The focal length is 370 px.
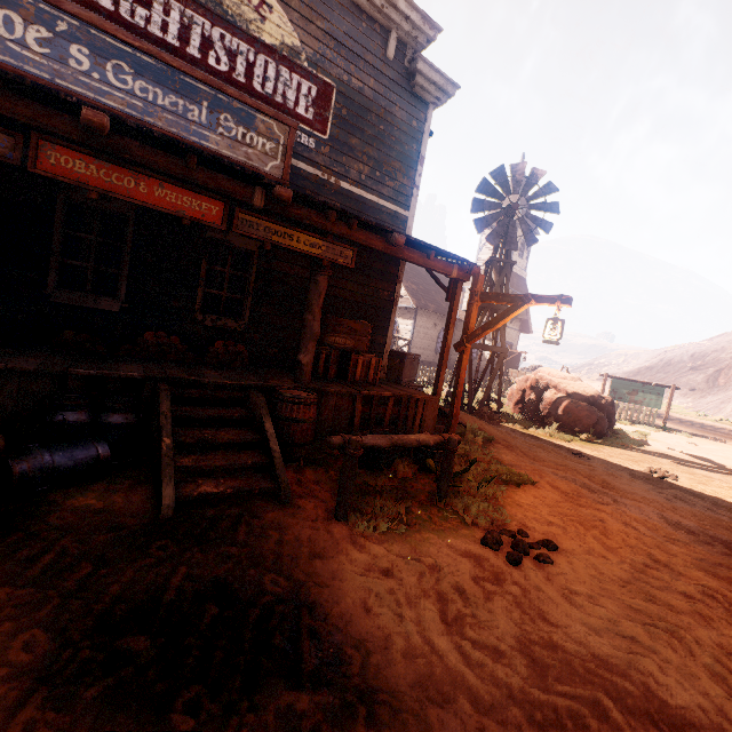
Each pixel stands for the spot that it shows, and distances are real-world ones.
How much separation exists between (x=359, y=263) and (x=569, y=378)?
10.0 m

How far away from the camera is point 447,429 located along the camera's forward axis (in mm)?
6523

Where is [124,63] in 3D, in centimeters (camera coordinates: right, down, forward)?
(-262, -327, 396)

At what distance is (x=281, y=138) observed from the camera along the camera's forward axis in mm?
5000

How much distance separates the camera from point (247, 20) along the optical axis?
20.6 ft

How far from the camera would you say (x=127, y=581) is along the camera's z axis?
101 inches

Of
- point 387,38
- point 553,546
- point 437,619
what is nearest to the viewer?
point 437,619

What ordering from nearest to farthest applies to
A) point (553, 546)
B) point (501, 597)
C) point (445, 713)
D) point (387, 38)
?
point (445, 713)
point (501, 597)
point (553, 546)
point (387, 38)

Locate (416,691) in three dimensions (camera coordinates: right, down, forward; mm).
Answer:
(297, 1898, 2135)

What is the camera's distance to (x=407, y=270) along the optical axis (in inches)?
1223

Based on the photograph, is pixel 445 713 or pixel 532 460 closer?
pixel 445 713

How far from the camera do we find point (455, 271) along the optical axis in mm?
7094

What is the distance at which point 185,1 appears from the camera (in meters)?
5.77

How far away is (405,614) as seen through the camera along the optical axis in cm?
268

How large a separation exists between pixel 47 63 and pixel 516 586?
22.0ft

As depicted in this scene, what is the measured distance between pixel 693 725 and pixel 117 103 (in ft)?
23.3

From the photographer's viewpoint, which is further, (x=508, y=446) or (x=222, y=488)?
(x=508, y=446)

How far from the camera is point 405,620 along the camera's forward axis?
2.63 metres

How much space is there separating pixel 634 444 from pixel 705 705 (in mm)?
12036

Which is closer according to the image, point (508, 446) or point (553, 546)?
point (553, 546)

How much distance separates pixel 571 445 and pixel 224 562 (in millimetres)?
10133

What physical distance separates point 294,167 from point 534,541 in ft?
24.1

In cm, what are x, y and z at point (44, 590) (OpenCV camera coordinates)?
(-207, 145, 236)
